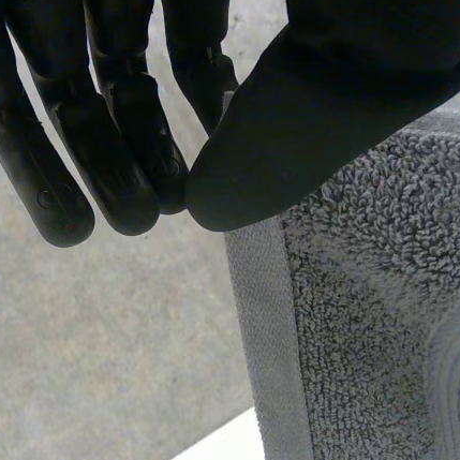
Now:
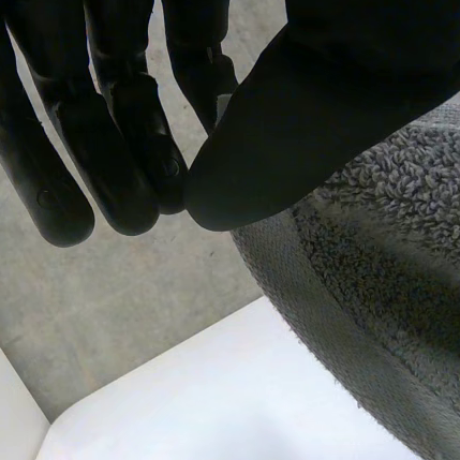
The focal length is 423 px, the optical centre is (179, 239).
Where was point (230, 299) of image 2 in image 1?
[193, 428]
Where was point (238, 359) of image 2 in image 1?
out of view
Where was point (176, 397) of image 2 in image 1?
out of view
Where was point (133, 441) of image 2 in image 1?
out of view
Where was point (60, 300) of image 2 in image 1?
[16, 435]
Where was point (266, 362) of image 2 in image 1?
out of view
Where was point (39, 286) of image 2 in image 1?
out of view
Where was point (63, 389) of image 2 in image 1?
out of view
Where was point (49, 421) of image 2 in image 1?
out of view
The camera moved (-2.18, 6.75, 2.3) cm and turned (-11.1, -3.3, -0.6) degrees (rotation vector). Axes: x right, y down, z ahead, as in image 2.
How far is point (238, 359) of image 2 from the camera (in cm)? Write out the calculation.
Same point in image 1: out of view, so can't triangulate
Estimated depth ≈ 54.5 cm
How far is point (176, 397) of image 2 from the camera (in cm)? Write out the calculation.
Same point in image 1: out of view, so can't triangulate
Estimated depth ≈ 52.8 cm
